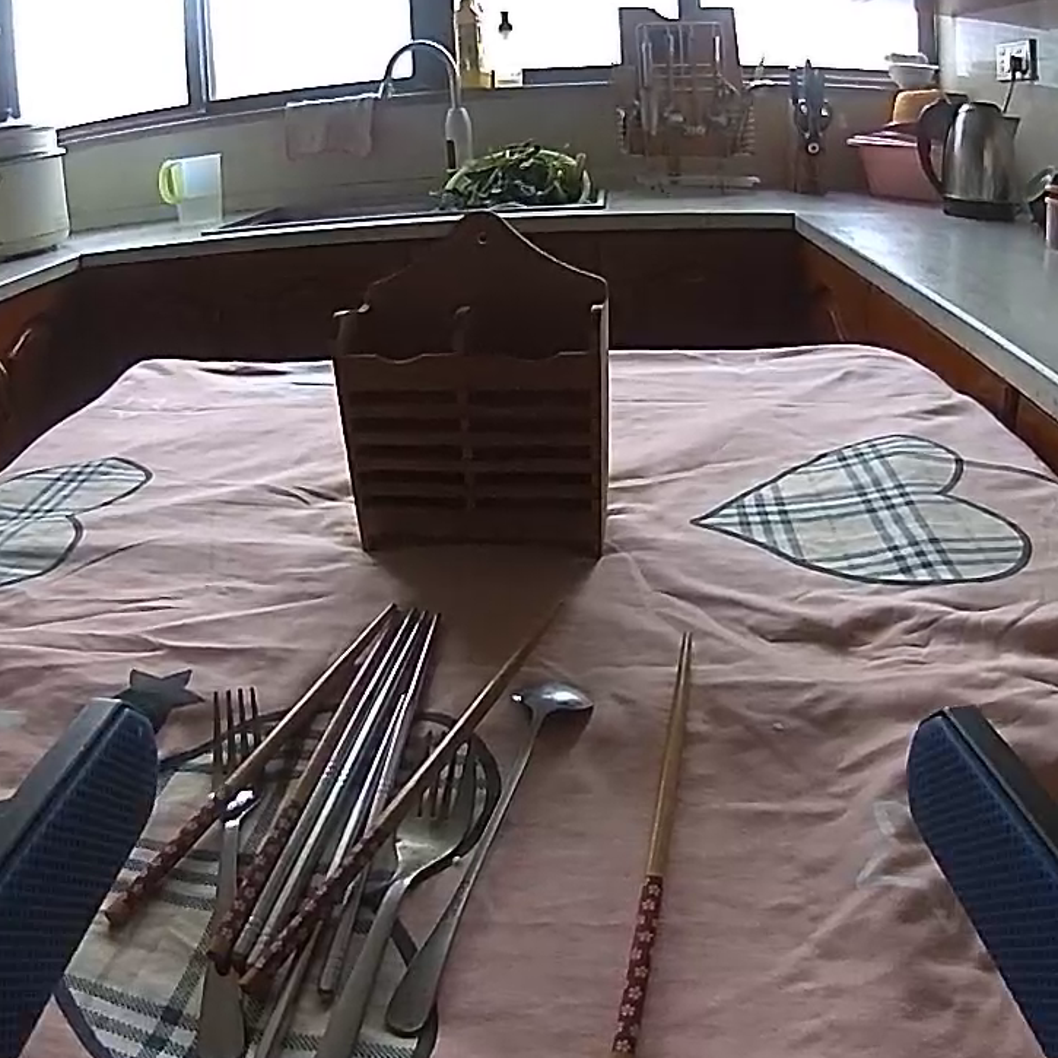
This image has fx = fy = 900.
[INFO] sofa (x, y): Not in view
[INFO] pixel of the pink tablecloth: [874, 685]
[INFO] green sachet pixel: Green sachet not visible
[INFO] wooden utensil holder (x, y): [473, 415]
